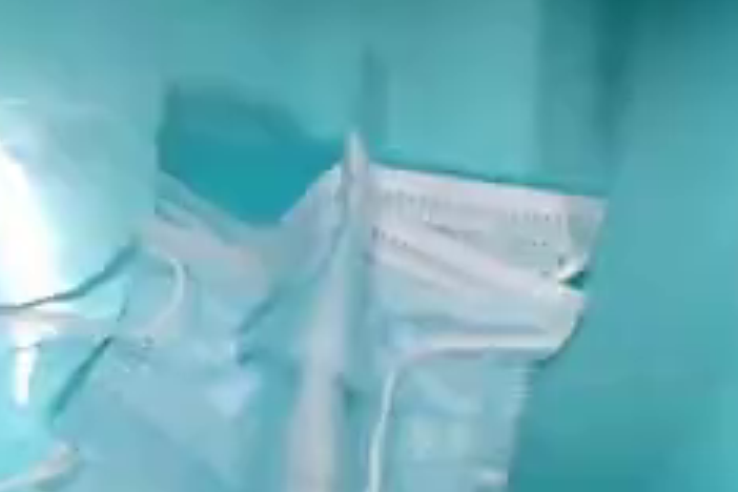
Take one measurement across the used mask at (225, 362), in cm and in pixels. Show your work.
Real span ~ 12.4 cm
Edge pixels: (53, 297), (510, 470)
Span in pixels = sqrt((510 - 53)**2 + (470 - 297)**2) = 489 px
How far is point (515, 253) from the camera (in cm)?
29.2
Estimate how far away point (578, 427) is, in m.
0.327
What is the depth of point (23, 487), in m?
0.305
